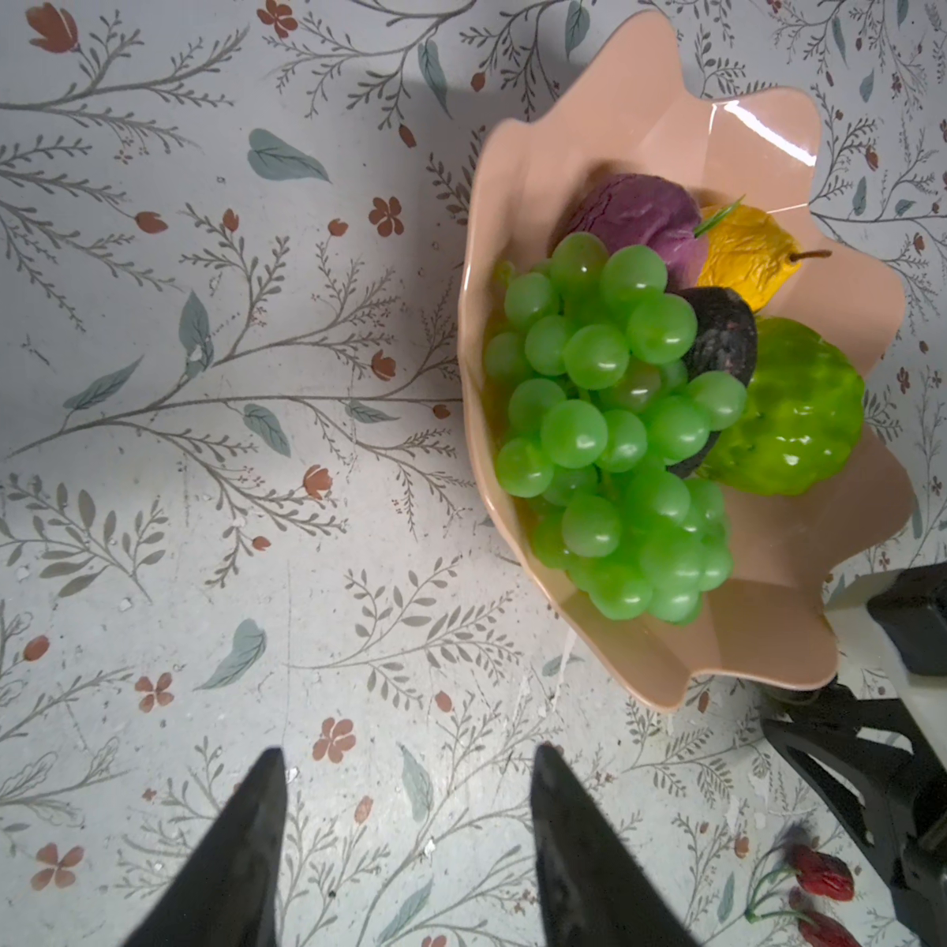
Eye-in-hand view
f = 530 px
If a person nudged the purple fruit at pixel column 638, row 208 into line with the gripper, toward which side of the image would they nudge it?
left
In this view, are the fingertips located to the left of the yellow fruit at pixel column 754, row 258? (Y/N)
Y
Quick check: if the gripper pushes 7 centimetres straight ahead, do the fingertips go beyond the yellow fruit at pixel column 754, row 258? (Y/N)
N
